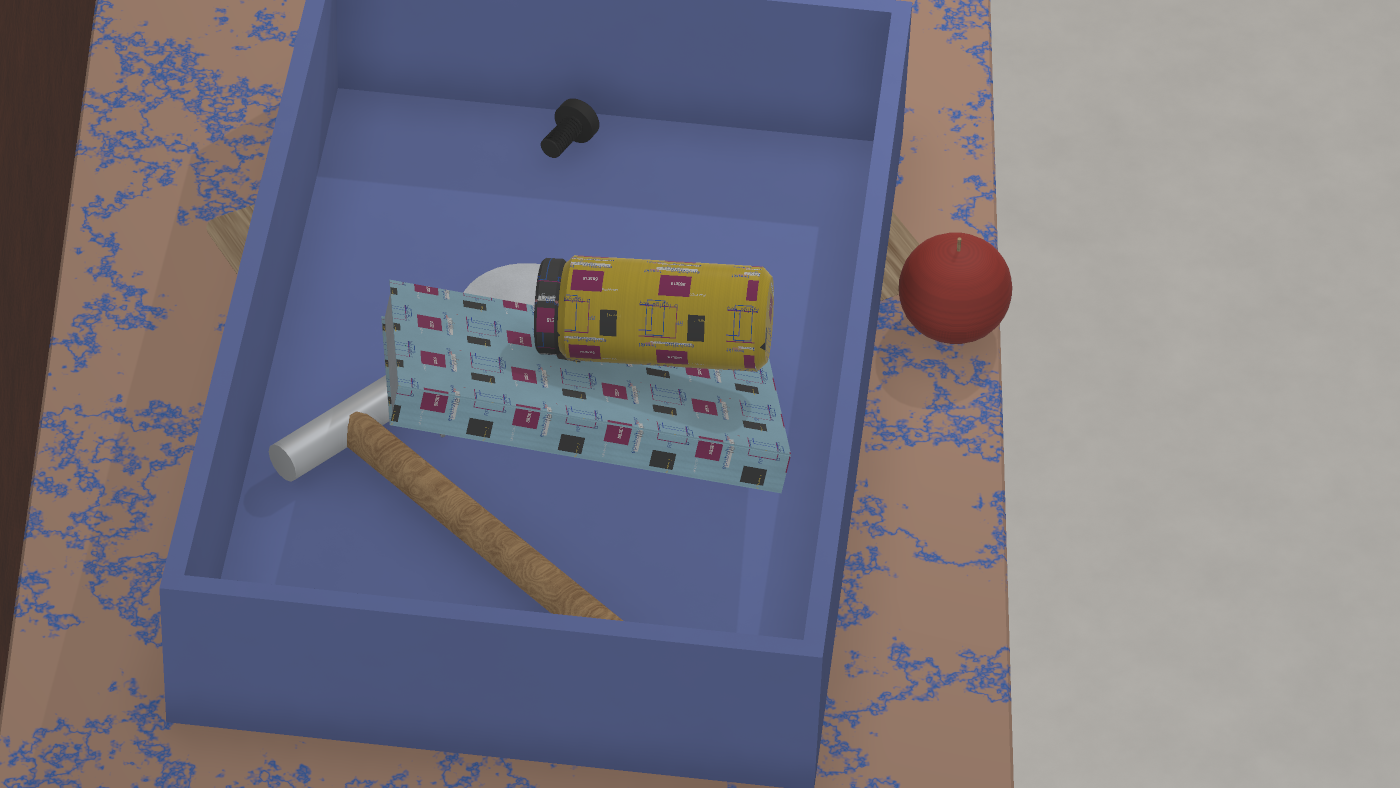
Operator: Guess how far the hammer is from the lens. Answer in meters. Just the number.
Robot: 3.72
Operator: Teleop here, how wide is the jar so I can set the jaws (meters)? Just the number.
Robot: 0.07
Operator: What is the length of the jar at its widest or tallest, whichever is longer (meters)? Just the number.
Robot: 0.15
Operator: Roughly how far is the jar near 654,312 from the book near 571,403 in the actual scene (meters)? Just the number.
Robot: 0.08
